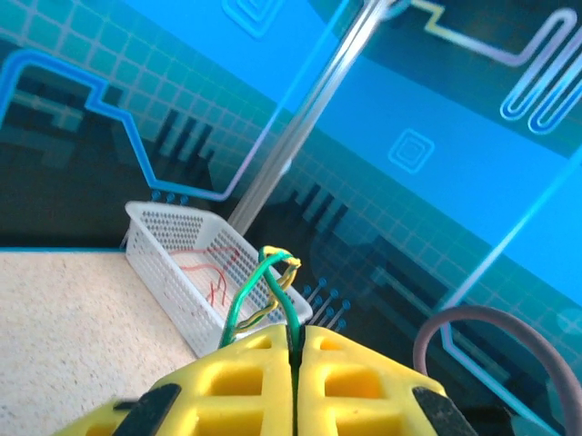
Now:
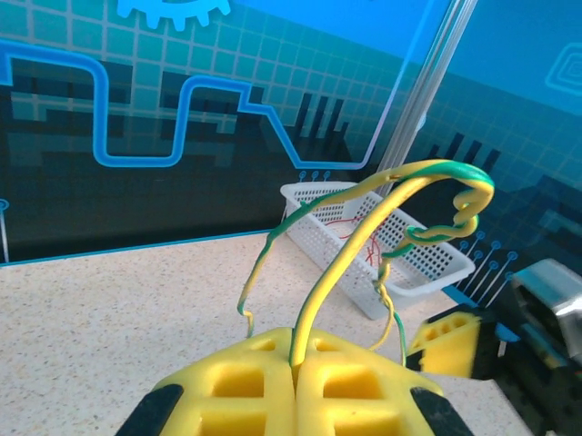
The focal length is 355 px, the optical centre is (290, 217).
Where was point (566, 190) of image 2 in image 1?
[393, 250]
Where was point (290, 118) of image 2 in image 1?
[150, 131]
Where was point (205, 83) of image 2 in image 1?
[45, 63]
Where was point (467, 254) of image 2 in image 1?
[309, 299]
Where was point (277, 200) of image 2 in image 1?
[120, 217]
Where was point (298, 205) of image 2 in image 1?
[144, 227]
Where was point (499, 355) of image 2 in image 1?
hidden
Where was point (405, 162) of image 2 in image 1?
[266, 202]
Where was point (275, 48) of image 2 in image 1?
[143, 52]
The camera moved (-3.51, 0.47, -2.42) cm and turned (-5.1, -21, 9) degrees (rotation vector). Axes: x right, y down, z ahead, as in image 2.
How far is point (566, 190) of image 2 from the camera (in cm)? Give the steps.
Match in image 1: (393, 250)
Lens distortion: small
Without the rotation = (393, 250) rotated by (5.1, 21, -9) degrees = (561, 190)
Parallax in x = 561 − 566 = -5 px, too small to triangulate
Depth ≈ 63.2 cm
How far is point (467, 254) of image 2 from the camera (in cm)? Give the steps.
Match in image 1: (309, 299)
Lens distortion: small
Without the rotation = (309, 299) rotated by (5.1, 21, -9) degrees = (458, 257)
Parallax in x = 458 − 467 = -9 px, too small to triangulate
Depth ≈ 78.2 cm
